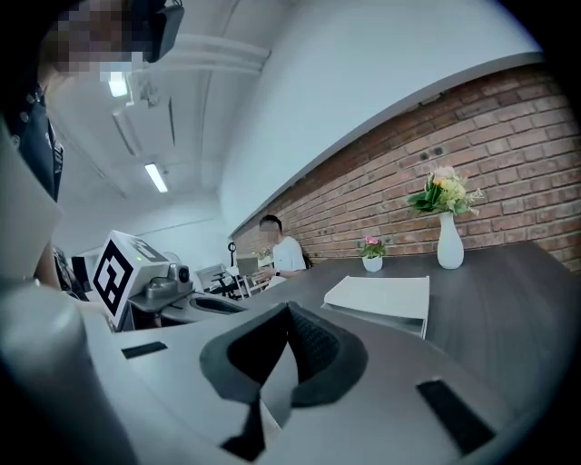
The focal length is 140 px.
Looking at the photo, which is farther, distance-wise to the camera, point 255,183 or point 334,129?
point 255,183

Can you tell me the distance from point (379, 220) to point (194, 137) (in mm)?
3018

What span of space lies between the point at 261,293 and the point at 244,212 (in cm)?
159.0

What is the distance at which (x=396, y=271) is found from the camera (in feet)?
1.610

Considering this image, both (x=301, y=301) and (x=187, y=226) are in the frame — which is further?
(x=187, y=226)

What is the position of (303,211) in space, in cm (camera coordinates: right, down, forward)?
(10.3, -19.9, 117.2)

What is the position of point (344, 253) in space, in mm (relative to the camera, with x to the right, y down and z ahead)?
(369, 137, 920)

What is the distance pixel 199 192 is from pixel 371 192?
435.1cm

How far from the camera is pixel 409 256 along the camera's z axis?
1.843ft

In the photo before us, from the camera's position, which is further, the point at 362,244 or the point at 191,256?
the point at 191,256

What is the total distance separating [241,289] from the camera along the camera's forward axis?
2108 millimetres

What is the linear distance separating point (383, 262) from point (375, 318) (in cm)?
46.2

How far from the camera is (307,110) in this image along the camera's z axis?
0.722 metres

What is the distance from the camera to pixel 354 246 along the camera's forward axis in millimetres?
845

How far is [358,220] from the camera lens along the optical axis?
31.10 inches

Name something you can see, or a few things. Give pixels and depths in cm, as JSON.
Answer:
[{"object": "box", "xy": [381, 299], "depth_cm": 27.1}]

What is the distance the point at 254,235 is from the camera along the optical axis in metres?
2.226

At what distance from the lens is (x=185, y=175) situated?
2.753 m
